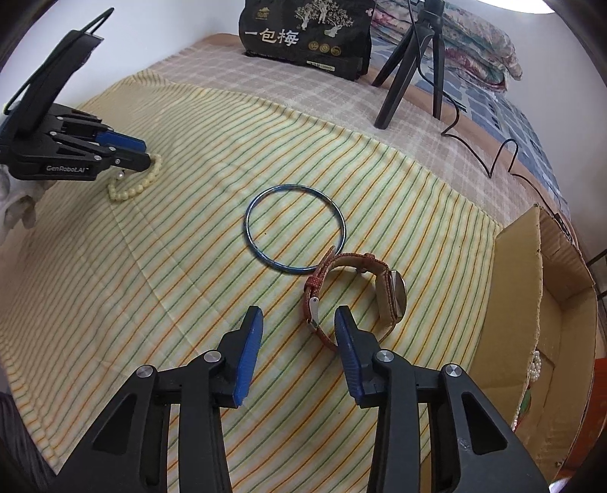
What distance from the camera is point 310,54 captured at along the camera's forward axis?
26.5 cm

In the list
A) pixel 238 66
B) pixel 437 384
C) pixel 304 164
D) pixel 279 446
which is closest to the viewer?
pixel 437 384

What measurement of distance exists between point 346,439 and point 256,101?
12.21 inches

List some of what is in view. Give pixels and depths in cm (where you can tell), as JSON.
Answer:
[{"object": "cardboard box", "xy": [516, 303]}, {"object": "watch", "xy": [356, 292], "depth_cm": 13.9}]

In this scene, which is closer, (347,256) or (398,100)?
(347,256)

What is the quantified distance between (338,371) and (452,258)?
4.78 inches

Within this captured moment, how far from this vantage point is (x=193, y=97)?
0.224 metres

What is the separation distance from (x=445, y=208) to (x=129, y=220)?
0.264m

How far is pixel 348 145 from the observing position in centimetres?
19.7

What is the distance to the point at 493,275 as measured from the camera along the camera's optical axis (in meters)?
0.148

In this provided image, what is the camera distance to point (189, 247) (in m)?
0.143

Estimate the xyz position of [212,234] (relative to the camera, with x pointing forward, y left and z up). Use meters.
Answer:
(0.147, 0.057, 0.012)

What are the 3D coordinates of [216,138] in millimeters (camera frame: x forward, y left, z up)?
(189, 76, 106)

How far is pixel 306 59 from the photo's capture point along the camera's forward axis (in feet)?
0.904

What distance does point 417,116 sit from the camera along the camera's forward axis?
0.249m

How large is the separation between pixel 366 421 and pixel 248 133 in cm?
24.3

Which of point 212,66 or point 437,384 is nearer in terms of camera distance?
point 437,384

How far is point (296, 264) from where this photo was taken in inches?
5.66
